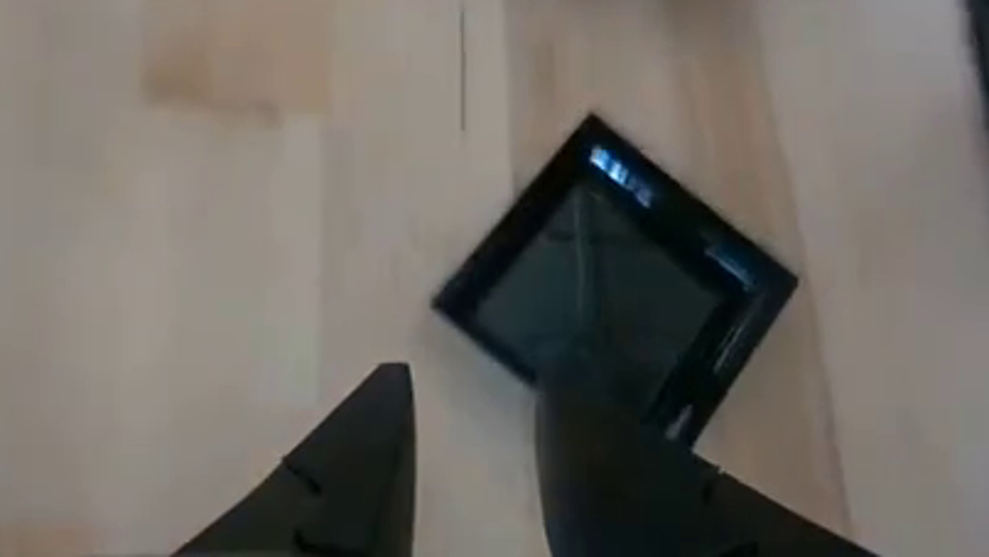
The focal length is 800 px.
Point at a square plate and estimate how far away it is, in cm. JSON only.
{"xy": [617, 290], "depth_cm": 18.2}
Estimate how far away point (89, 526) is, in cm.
15.8
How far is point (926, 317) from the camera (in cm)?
20.1
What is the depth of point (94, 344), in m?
0.17
